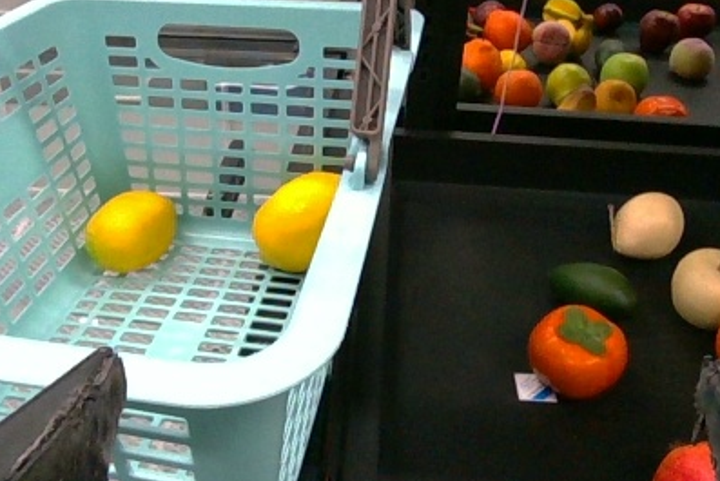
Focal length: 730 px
What's the lateral misalignment of the turquoise basket at x=231, y=336 relative to the jaws in centimetres? No need to be exact.
left 9 cm
How far in front of the tool tip does the turquoise basket at x=231, y=336 sit along the approach axis, ignoring sideways offset in centimetres? No need to be exact.
approximately 31 cm
